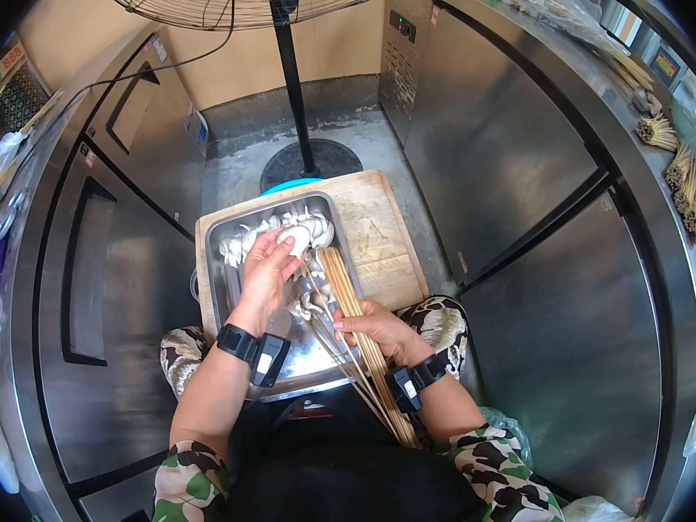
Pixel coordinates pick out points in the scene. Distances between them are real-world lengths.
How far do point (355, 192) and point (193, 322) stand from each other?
51.8 cm

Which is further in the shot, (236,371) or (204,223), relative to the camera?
(204,223)

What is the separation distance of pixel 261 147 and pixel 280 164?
20.1cm

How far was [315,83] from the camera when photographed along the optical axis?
987 mm

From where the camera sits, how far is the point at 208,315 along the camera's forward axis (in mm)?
531

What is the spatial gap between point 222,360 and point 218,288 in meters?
0.266

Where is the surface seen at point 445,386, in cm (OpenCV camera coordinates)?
(14.1, 17.9, 33.7)

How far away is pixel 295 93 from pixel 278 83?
0.408m

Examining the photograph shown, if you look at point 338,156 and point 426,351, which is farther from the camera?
point 338,156

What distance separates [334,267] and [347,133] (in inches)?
38.94

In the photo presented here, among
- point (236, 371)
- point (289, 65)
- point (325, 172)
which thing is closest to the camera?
point (236, 371)

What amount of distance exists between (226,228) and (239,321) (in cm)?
32.6

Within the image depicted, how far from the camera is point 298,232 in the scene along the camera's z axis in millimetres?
402

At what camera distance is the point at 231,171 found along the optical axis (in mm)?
1101

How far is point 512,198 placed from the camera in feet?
1.447

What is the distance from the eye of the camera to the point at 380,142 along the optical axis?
1.181 metres

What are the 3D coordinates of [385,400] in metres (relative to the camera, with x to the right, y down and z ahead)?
(0.056, 0.208, 0.359)

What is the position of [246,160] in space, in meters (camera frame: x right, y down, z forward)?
(-0.469, -0.465, 1.116)

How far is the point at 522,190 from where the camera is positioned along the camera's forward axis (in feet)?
1.333

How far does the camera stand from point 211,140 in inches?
41.44

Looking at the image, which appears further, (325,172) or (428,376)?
(325,172)

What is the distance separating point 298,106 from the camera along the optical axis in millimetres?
698

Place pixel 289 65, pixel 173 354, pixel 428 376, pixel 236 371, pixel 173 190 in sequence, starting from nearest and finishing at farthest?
1. pixel 236 371
2. pixel 428 376
3. pixel 173 354
4. pixel 289 65
5. pixel 173 190
